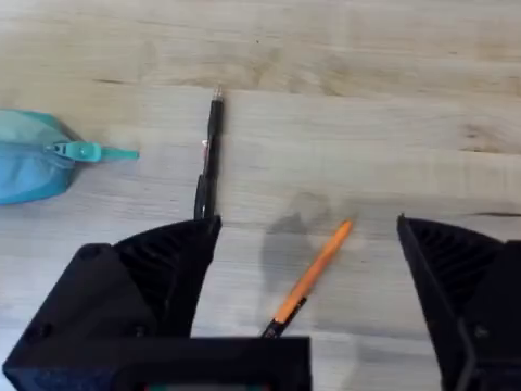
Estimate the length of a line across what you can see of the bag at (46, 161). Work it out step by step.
Real size ≈ 7.8 cm
Edge pixels: (46, 114), (46, 197)
Size in the image = 197 - 114 = 83 px
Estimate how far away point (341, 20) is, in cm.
39.7
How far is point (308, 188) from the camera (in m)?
0.383
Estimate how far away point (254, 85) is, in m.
0.394
